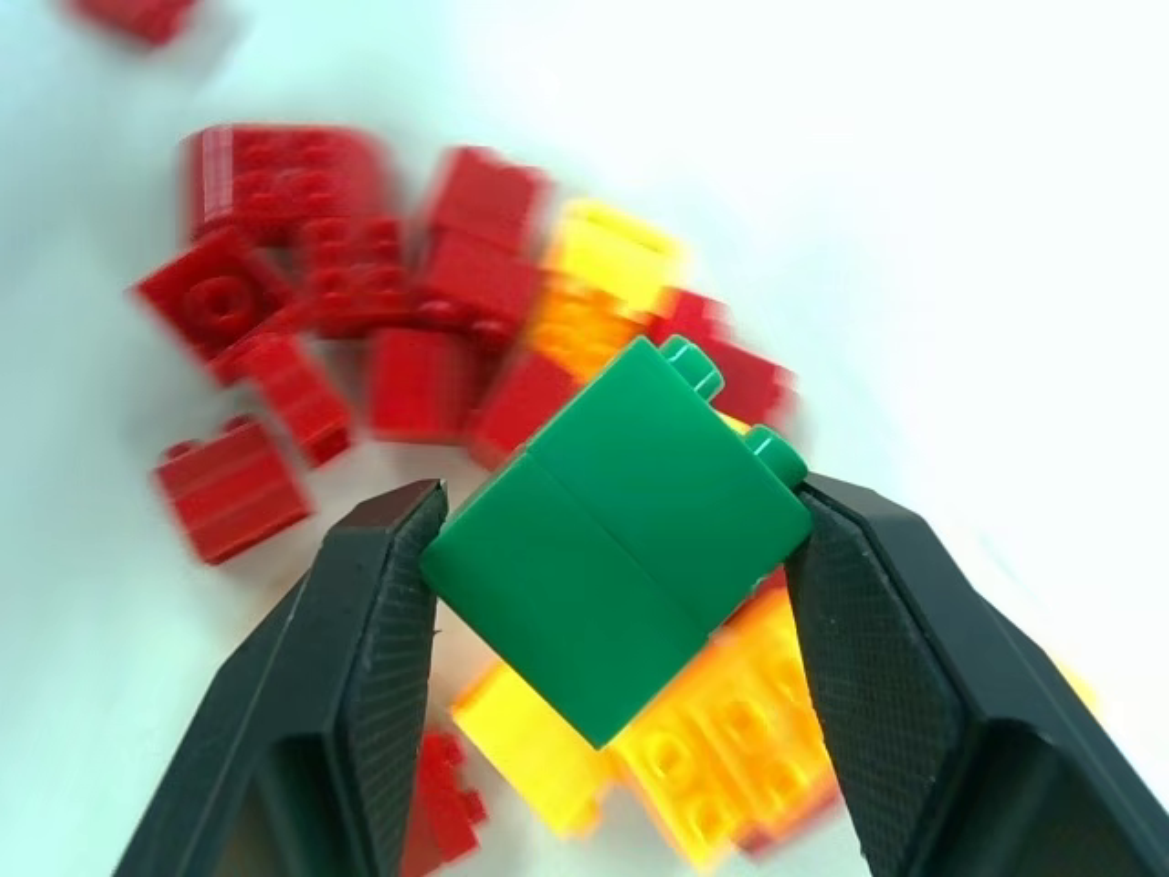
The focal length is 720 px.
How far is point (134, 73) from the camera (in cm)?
18.8
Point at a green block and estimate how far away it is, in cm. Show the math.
Position in the image: (525, 567)
Opposite edges: (465, 506), (655, 696)
Apparent size = sqrt((655 - 465)^2 + (696 - 506)^2) = 269 px
Actual size ≈ 3.3 cm
Depth = focal length * actual size / apparent size = 720 * 3.3 / 269 = 8.8 cm
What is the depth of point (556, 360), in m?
0.164
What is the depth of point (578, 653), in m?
0.088
